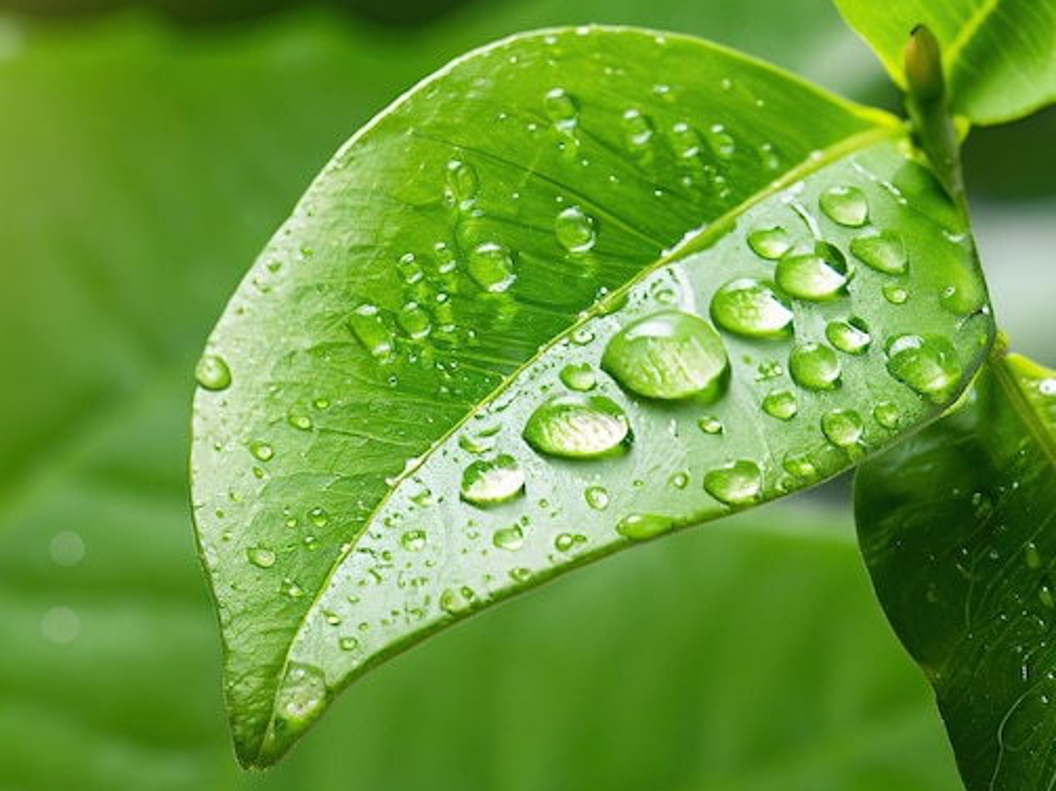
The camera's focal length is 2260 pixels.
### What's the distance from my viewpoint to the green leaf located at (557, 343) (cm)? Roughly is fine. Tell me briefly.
Estimated at 14 cm.

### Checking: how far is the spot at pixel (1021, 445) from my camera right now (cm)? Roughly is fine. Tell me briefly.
15 cm or so.

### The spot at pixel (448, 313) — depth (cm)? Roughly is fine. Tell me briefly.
Close to 14 cm.

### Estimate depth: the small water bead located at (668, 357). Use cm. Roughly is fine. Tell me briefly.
The small water bead located at (668, 357) sits about 14 cm away.

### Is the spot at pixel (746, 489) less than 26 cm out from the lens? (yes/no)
yes

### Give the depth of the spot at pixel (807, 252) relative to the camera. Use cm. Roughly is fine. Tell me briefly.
Depth: 14 cm.

